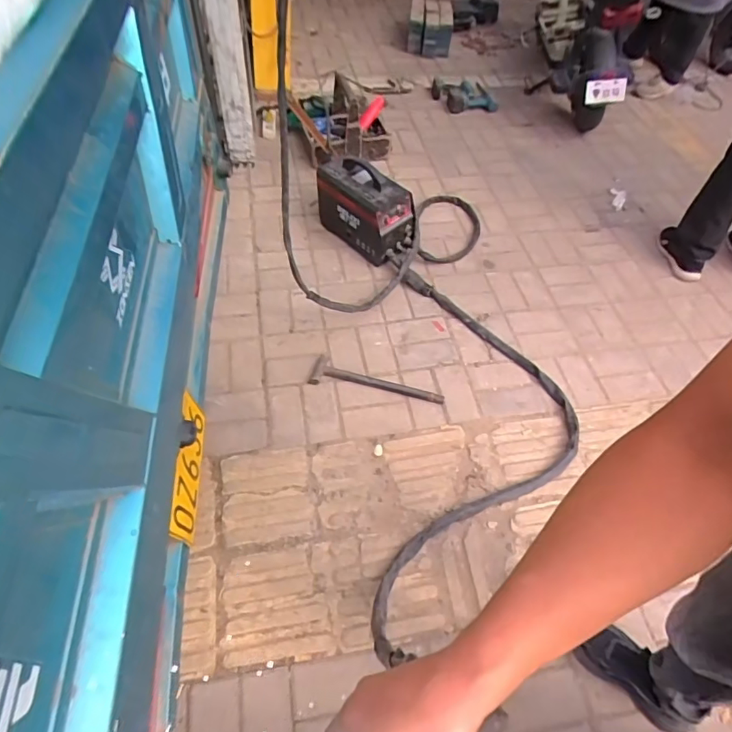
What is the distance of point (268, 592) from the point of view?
1.102m

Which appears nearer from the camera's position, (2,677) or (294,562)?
(2,677)

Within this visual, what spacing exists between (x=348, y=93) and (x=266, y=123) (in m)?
0.356

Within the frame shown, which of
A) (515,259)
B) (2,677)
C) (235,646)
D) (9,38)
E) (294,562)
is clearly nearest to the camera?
(2,677)

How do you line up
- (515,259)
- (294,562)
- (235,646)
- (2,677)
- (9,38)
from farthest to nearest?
(515,259), (294,562), (235,646), (9,38), (2,677)

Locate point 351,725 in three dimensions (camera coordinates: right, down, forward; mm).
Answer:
(-9, 232, 322)

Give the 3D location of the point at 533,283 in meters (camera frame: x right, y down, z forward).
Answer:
(0.569, -0.282, 1.696)

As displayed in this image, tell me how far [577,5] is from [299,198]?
1.597 m

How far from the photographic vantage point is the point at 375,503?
4.098ft

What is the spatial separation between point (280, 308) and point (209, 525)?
0.695 m

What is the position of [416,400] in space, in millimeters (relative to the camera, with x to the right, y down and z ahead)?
(144, 98, 1407)

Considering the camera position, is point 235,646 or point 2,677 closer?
point 2,677

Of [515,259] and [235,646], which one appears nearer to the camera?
[235,646]

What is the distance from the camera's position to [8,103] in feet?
1.057

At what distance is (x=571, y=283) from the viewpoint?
5.578 ft

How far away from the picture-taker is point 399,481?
1283mm

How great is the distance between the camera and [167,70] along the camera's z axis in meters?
0.802

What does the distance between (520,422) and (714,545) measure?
109.6cm

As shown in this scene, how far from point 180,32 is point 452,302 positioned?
1.037 m

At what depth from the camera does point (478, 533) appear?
1219 millimetres

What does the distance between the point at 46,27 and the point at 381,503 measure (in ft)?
3.590

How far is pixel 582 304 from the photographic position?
1.659 m

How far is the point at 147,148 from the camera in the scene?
1.966 ft
